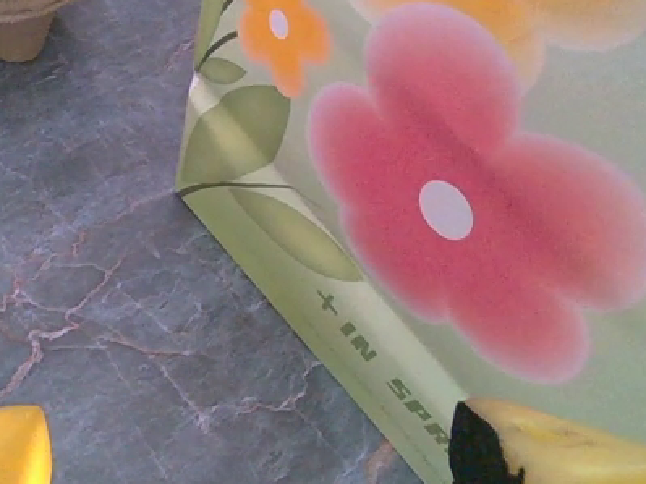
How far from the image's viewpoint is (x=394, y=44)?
0.394 ft

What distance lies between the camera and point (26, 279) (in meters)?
0.186

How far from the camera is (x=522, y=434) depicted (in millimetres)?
83

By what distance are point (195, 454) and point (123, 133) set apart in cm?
11.6

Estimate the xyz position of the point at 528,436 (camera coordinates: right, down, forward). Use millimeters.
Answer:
(25, 23, 83)

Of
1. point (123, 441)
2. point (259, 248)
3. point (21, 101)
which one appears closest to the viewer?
point (123, 441)

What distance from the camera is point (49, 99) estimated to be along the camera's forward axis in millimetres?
223

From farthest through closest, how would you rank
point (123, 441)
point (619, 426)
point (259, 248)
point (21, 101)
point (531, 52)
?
point (21, 101), point (259, 248), point (123, 441), point (619, 426), point (531, 52)

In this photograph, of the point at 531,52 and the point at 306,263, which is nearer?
the point at 531,52

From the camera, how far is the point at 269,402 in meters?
0.190

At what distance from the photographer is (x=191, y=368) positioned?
0.616 feet

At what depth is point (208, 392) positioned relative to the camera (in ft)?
0.609

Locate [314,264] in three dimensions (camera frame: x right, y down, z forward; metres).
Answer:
(-0.003, 0.006, 0.176)

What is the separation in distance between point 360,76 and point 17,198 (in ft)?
0.426

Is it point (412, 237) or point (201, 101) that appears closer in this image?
point (412, 237)

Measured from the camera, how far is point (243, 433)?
18.3cm

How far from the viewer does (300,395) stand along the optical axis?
0.635 ft

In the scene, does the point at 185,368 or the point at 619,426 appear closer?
the point at 619,426

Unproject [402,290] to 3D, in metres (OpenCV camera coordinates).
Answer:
(0.018, 0.011, 0.154)

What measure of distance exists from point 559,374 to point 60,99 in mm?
187

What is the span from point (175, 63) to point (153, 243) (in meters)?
0.086

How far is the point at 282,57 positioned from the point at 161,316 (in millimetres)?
91
